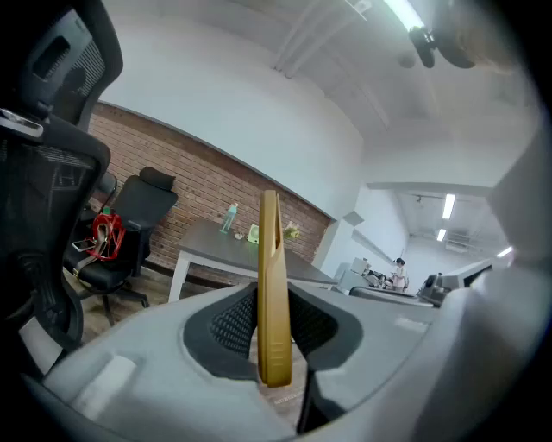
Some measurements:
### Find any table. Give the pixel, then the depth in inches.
(207, 241), 27.5 inches

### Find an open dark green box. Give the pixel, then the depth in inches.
No open dark green box in view.

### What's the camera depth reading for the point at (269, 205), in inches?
4.8 inches.

